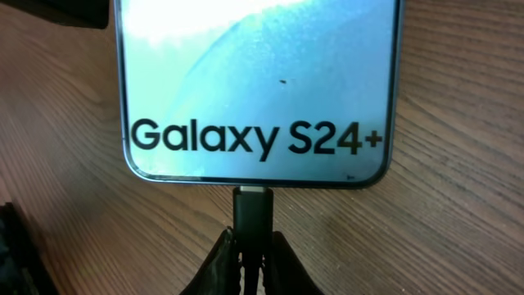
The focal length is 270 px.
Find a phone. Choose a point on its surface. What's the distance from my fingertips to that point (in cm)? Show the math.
Where the fingertips would meet: at (259, 243), depth ≈ 9.5 cm
Phone: at (259, 78), depth ≈ 6.9 cm
Ahead = object depth − fingertip depth = 6.9 − 9.5 = -2.6 cm
Right of the fingertips ≈ 0.0 cm
Down from the fingertips ≈ -5.3 cm
Straight-line distance = √(ahead² + right² + down²) = √((-2.6)² + 0.0² + (-5.3)²) = 5.9 cm
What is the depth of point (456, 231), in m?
0.169
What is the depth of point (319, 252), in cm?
20.0
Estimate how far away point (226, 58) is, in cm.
6.9
